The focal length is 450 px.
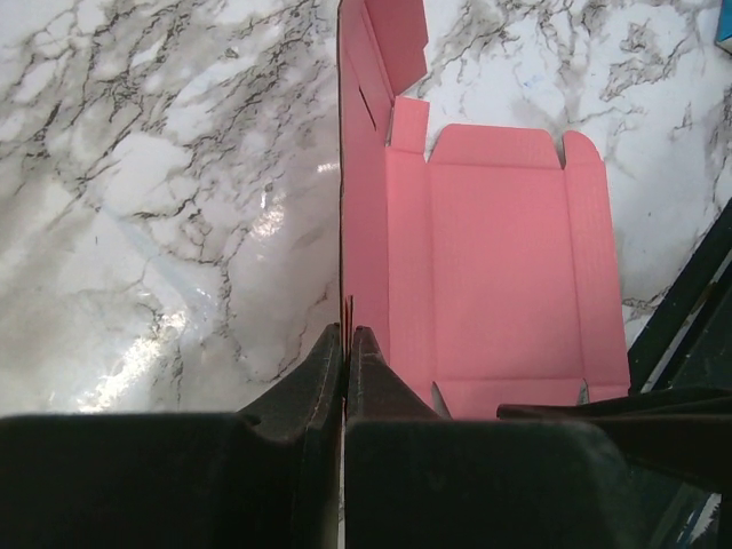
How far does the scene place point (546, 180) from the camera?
257mm

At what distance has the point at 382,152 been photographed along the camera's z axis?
231 millimetres

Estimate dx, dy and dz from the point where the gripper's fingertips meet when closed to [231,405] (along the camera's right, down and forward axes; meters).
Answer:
(-0.057, 0.039, 0.057)

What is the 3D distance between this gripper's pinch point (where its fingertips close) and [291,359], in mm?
76

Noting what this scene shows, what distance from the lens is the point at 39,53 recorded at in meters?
0.20

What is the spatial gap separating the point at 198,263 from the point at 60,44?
11.7 centimetres

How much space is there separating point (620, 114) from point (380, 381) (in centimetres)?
27.8

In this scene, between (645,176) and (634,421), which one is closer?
(634,421)

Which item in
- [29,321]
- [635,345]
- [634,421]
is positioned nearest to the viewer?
[634,421]

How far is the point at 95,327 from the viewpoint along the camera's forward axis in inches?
7.64

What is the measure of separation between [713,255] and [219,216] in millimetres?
312

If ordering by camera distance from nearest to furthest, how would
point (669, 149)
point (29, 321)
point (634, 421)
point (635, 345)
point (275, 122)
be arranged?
1. point (634, 421)
2. point (29, 321)
3. point (275, 122)
4. point (635, 345)
5. point (669, 149)

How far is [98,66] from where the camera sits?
0.20 metres

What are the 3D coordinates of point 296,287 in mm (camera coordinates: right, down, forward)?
(-35, 4, 219)

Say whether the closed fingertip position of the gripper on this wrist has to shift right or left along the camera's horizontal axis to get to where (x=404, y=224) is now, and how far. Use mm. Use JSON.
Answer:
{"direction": "right", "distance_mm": 25}

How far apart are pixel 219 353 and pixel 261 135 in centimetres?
10.8

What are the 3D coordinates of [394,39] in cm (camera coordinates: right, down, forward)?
(1.2, -11.5, 21.4)

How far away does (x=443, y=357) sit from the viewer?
0.23 m

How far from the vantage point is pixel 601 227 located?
0.848 ft

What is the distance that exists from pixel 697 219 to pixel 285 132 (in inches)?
10.65

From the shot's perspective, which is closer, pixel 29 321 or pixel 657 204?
pixel 29 321

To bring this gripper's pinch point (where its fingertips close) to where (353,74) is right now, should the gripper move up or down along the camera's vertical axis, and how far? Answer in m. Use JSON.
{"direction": "up", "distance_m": 0.098}

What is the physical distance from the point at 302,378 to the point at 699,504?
29.7 centimetres

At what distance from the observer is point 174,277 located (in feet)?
0.67

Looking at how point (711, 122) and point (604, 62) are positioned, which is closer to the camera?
point (604, 62)

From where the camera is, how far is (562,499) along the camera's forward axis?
29 millimetres

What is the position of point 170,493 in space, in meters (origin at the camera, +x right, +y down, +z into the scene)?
(-0.013, 0.014, 0.030)
